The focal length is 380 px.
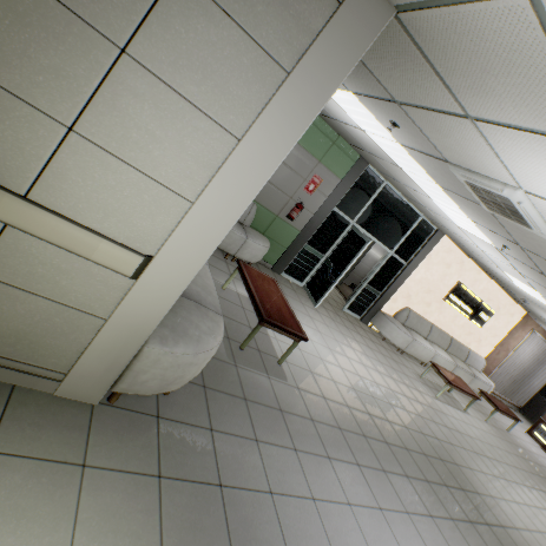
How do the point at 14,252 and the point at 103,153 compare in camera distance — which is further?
the point at 14,252

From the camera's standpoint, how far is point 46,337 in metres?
2.60

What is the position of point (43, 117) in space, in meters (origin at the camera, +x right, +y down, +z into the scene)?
(-1.14, -0.79, 1.97)

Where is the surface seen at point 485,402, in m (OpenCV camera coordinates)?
(7.28, 4.39, 12.56)

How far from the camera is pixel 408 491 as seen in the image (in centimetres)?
467

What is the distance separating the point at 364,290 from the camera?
33.0 ft

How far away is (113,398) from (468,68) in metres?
3.28

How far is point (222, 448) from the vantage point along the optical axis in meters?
3.34

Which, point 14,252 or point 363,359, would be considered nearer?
point 14,252

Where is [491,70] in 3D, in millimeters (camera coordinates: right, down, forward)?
(1218, -1131, 1896)

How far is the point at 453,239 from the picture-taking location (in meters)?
9.42

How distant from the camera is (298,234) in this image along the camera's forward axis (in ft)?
28.1

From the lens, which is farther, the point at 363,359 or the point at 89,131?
the point at 363,359

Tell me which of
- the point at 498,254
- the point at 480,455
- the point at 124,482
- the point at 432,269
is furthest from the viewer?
the point at 432,269

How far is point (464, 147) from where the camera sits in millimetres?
3207

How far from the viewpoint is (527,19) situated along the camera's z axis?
141 cm

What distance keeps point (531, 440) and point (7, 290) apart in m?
15.4

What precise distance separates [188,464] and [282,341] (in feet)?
9.97

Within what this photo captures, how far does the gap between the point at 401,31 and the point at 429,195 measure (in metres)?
4.57

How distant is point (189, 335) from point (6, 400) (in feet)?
3.79

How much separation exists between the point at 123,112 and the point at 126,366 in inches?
68.0

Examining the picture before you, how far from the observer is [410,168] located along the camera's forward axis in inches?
217

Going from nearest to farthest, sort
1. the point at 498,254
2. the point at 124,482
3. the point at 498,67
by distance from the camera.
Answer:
the point at 498,67 → the point at 124,482 → the point at 498,254
